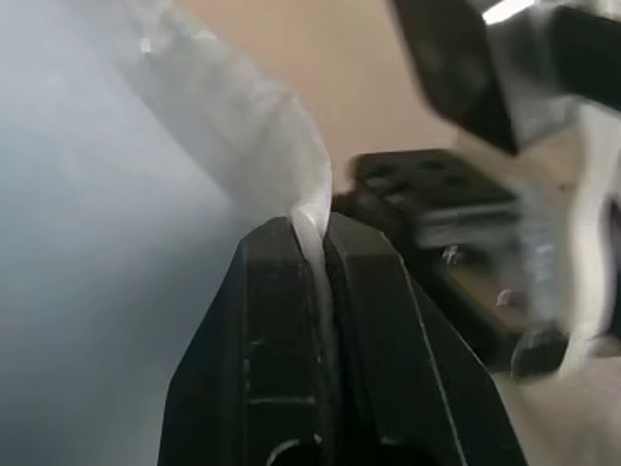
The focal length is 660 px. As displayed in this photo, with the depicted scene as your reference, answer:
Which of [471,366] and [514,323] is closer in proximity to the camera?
[471,366]

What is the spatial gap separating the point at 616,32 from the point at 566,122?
0.97 inches

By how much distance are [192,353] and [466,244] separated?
9.5cm

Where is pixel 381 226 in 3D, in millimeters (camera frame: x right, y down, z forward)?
(16, -2, 151)

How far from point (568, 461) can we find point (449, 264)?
0.123 m

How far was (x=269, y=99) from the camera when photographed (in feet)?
0.422

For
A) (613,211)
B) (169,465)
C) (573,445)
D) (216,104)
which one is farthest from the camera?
(573,445)

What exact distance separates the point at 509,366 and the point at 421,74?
6.8 centimetres

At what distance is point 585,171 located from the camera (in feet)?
0.471

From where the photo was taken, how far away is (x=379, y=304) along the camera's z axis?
2.82 inches

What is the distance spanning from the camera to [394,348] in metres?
0.067

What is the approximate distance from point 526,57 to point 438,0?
0.021m

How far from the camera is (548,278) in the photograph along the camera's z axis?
15.4 cm

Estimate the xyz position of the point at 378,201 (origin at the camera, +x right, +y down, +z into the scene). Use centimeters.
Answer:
(1.5, -0.7, 15.3)

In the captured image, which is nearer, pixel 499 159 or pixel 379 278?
pixel 379 278

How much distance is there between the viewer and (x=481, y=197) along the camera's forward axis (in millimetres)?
152

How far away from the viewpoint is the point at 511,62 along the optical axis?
12.7 centimetres

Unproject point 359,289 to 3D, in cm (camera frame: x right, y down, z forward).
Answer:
(0.5, 0.6, 7.3)

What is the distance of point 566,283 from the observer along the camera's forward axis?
0.154 m

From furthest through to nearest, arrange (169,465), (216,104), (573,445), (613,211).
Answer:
(573,445)
(613,211)
(216,104)
(169,465)

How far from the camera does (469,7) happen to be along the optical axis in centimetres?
12.4

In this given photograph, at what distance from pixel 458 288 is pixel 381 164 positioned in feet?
0.112

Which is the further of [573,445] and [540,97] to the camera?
[573,445]
